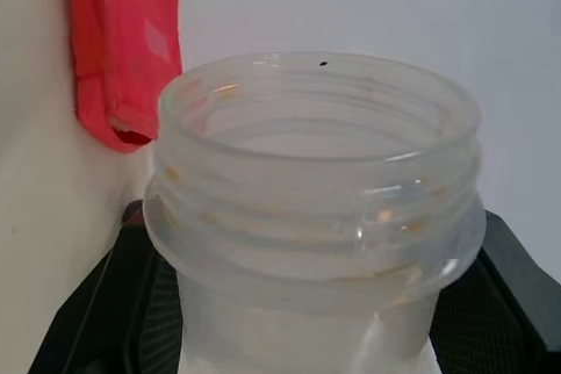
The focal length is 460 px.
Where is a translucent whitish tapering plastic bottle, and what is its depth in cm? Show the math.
Pixel: (285, 299)
Edge pixels: (159, 249), (477, 249)
Apparent span = 477 − 159 = 318 px
True span ≈ 4.8 cm
Distance from the camera = focal length × true span / apparent span = 460 × 4.8 / 318 = 6.9 cm
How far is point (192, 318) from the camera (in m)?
0.074
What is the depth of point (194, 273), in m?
0.068
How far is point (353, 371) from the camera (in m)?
0.076
